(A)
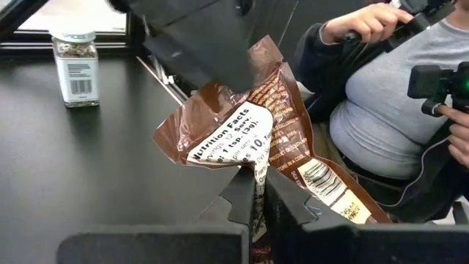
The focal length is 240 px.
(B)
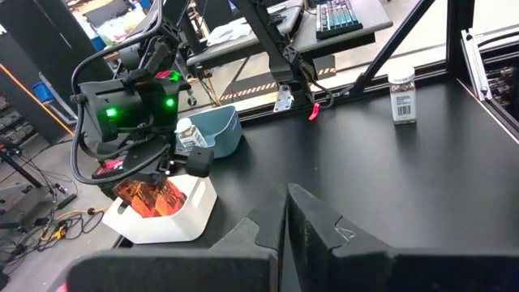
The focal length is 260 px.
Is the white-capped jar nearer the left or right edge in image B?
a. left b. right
b
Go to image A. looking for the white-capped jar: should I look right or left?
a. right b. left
b
